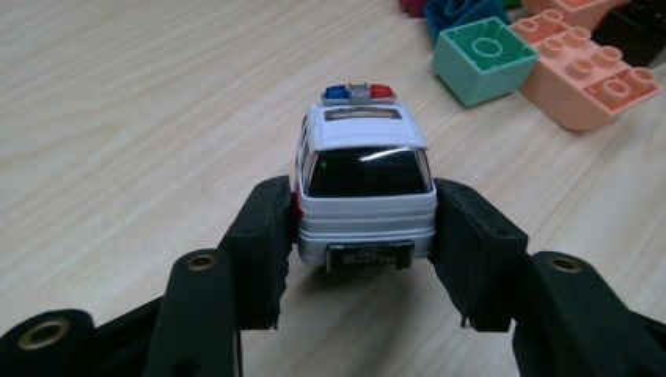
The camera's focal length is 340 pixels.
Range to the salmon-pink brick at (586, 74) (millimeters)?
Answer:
Approximately 143 millimeters.
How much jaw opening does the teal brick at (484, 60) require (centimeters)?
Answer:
Approximately 4.2 centimeters.
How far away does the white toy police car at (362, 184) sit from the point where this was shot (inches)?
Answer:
Approximately 3.2 inches.
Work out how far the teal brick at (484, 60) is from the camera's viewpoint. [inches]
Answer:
Approximately 5.9 inches.
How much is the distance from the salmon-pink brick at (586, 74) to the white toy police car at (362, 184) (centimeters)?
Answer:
Approximately 12.7 centimeters.
